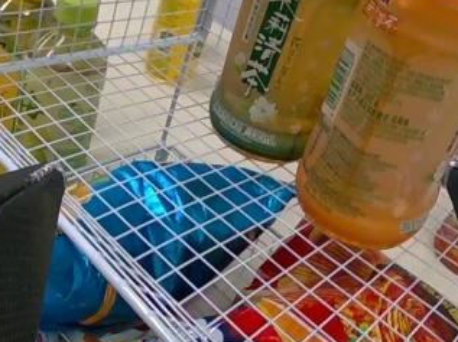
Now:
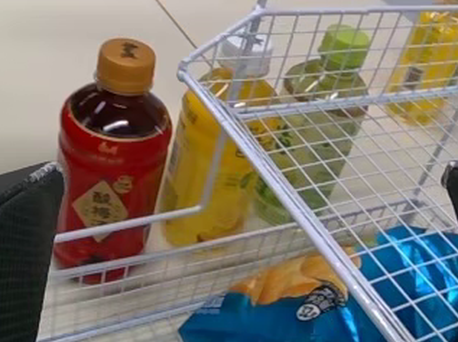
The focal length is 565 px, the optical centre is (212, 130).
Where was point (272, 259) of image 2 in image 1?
hidden
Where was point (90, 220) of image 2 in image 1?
out of view
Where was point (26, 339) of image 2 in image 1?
on the gripper
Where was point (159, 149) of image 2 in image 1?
out of view
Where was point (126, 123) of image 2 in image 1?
out of view
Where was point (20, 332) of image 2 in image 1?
on the gripper
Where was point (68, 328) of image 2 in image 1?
out of view
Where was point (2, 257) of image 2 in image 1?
on the gripper
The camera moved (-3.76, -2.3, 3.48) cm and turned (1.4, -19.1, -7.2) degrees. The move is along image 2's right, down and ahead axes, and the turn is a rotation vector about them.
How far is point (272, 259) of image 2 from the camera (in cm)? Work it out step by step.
In image 1: hidden, so can't triangulate
Depth: about 38.7 cm
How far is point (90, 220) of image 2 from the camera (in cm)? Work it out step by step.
In image 1: out of view, so can't triangulate
Depth: about 32.4 cm
